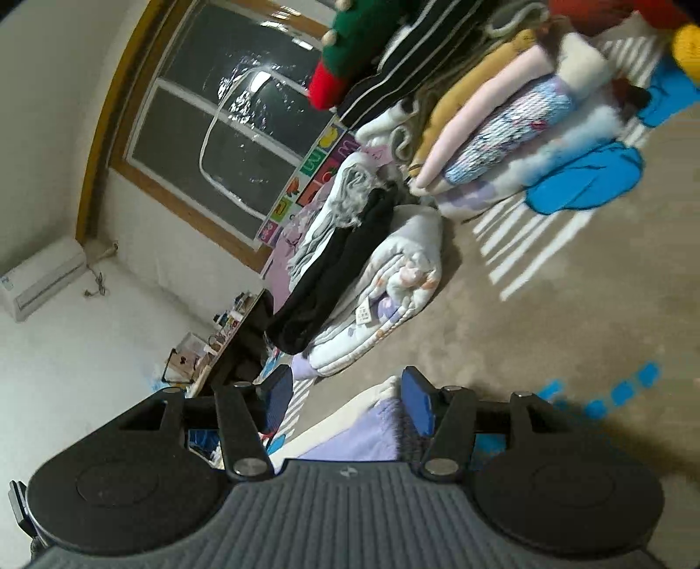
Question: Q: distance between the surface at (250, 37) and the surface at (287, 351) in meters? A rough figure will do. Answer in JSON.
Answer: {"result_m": 1.9}

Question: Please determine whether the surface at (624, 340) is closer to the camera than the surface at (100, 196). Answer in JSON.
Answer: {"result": true}

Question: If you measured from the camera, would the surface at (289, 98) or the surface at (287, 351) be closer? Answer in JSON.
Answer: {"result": "surface at (287, 351)"}

